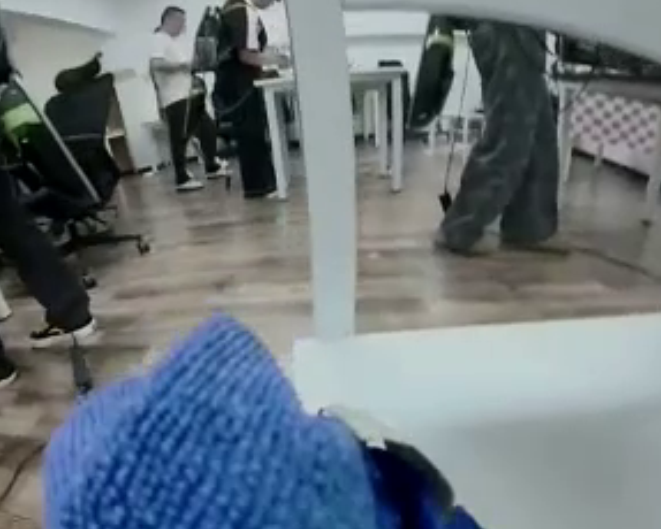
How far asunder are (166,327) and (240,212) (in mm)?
1302

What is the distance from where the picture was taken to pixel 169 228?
2030mm

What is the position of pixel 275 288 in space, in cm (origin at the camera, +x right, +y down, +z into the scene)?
(-19.4, 8.3, 123.5)

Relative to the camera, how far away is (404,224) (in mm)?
1816

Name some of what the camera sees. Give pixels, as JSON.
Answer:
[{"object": "seat", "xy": [602, 428]}]

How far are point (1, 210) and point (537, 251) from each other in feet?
6.534

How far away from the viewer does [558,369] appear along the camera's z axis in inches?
7.83

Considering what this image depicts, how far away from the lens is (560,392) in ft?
0.597

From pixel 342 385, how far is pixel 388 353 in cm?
4.1

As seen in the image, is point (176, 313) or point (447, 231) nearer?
point (176, 313)

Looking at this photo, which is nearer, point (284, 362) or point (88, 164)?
point (284, 362)

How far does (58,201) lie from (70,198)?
2.25 inches

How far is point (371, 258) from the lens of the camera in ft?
4.721

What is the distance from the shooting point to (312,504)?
0.058 m

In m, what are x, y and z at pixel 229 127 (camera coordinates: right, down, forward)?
(-0.648, -0.958, 2.319)

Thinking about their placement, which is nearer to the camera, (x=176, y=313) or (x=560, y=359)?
(x=560, y=359)

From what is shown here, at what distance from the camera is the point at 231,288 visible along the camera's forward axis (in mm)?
1253

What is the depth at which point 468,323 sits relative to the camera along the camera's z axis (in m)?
1.015
